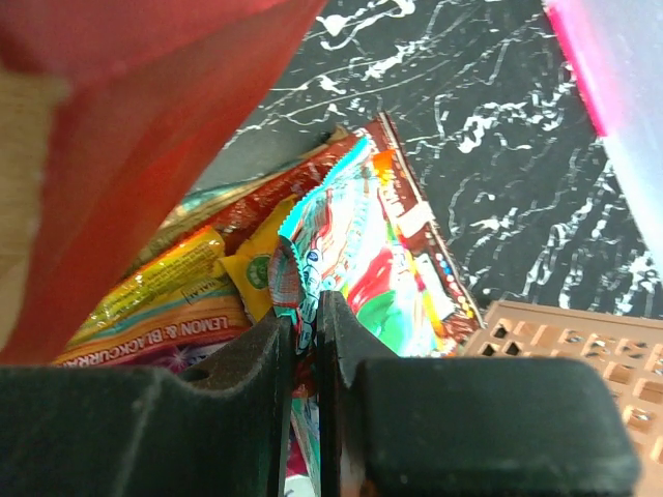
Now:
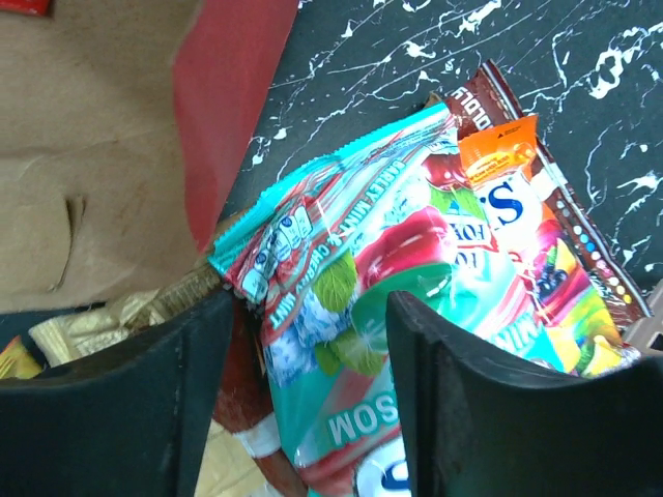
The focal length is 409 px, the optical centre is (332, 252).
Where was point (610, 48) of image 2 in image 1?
[475, 114]
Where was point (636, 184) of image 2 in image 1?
[483, 225]
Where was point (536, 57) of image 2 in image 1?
[422, 110]
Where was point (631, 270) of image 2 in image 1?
[474, 292]
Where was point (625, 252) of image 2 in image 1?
[471, 277]
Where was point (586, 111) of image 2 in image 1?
[454, 161]
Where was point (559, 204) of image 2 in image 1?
[427, 235]
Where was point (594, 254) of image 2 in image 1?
[449, 276]
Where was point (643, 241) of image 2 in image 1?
[484, 270]
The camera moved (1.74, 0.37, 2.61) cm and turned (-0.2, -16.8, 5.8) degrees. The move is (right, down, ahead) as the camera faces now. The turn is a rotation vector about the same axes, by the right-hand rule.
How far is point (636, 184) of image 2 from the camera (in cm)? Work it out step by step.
In image 1: (483, 225)
Lens distortion: small
With the camera's turn undone = (483, 225) rotated by (0.2, 16.8, -5.8) degrees = (636, 194)
Parallax in y = 194 - 184 = 10 px
Pixels from centre = 194 - 252 = -58 px
Depth = (focal length * move down - pixels from centre * move ahead) / parallax = (409 * 0.37 - (-58) * 2.61) / 10 = (151.33 - (-151.38)) / 10 = 302.71 / 10 = 30.3 cm
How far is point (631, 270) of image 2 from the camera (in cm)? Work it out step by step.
In image 1: (474, 292)
Lens distortion: small
With the camera's turn undone = (474, 292) rotated by (0.2, 16.8, -5.8) degrees = (632, 273)
Parallax in y = 273 - 270 = 3 px, too small to triangulate
Estimated depth ≈ 29.8 cm
